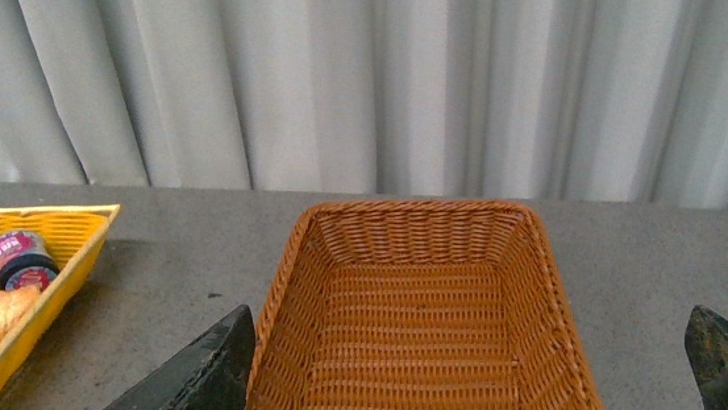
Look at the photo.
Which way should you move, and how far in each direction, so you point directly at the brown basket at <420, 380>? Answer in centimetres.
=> left: 0.6cm and down: 26.8cm
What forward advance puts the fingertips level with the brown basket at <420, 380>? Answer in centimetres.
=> about 21.9cm
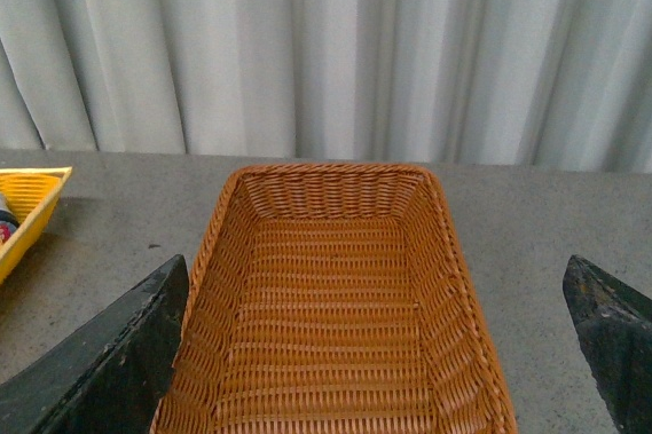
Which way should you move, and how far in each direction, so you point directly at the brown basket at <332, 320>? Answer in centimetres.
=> left: 0.6cm and down: 26.9cm
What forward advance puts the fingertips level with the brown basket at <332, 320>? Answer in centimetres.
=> about 22.0cm
